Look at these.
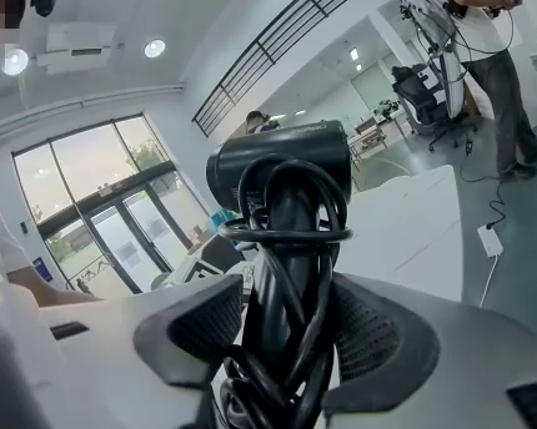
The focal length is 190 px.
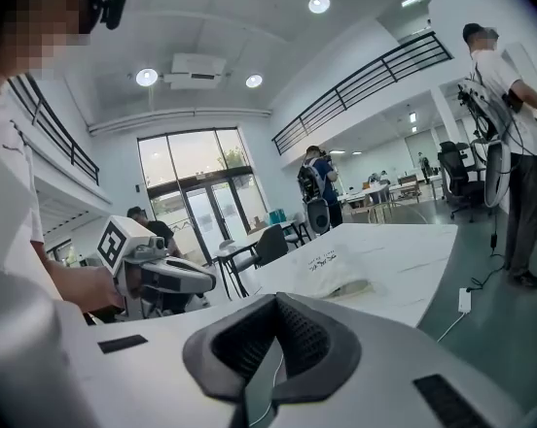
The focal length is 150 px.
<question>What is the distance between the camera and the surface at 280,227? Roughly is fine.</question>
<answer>About 180cm</answer>
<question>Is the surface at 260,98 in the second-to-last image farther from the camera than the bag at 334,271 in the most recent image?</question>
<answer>Yes</answer>
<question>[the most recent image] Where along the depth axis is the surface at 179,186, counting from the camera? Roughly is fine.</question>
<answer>About 407cm</answer>
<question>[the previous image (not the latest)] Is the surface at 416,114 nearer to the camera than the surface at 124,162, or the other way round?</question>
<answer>The surface at 416,114</answer>
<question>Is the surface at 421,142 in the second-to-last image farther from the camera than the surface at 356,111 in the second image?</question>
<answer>No</answer>
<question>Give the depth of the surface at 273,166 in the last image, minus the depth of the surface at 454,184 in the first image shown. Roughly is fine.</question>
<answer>545cm</answer>
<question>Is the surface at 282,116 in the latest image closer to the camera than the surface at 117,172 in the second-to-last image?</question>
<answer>No</answer>
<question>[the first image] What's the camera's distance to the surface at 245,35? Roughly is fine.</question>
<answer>About 331cm</answer>
